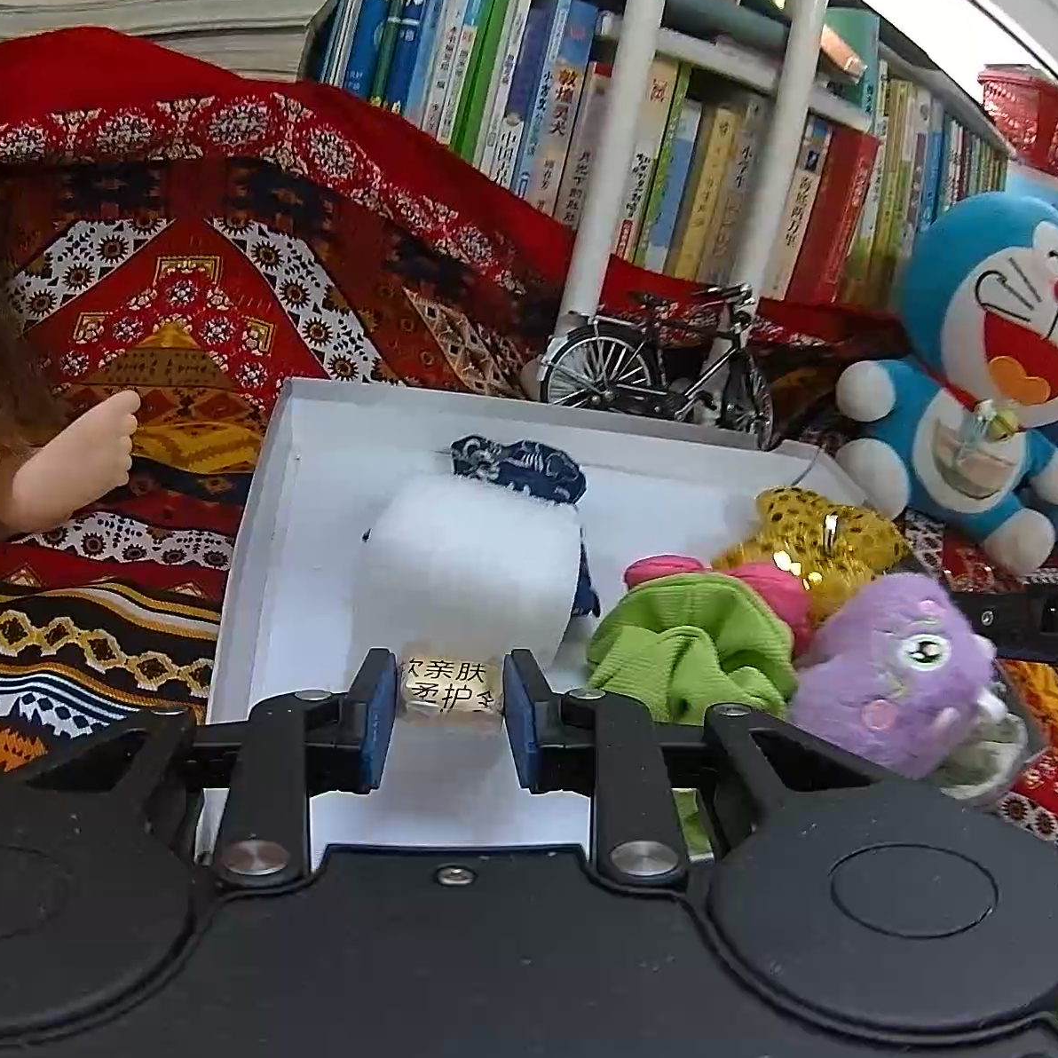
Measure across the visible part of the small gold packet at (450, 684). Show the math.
Physical size: about 1.2 cm
Edges: (450, 658), (451, 713)
Size in pixels = sqrt((451 - 450)^2 + (713 - 658)^2) = 55 px
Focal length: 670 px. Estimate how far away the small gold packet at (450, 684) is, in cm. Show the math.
Distance from the camera = focal length * physical size / size in pixels = 670 * 1.2 / 55 = 14.6 cm
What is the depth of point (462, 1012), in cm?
4.1
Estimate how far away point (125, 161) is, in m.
0.247
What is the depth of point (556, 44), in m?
0.297
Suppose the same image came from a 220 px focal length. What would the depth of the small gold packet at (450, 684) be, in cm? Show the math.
Distance from the camera = focal length * physical size / size in pixels = 220 * 1.2 / 55 = 4.8 cm
